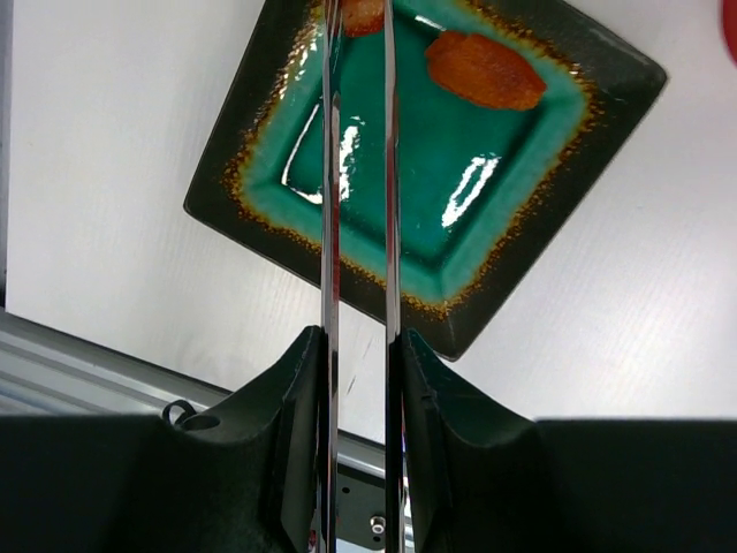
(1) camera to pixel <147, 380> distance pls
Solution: Its depth is about 14.2 in.
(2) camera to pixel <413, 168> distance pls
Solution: Its depth is about 10.7 in.
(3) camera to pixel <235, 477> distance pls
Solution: Its depth is about 1.9 in.
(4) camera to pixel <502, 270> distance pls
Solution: Its depth is about 11.0 in.
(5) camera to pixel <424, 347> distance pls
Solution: Its depth is about 4.8 in.
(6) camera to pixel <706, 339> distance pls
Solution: Its depth is about 11.7 in.
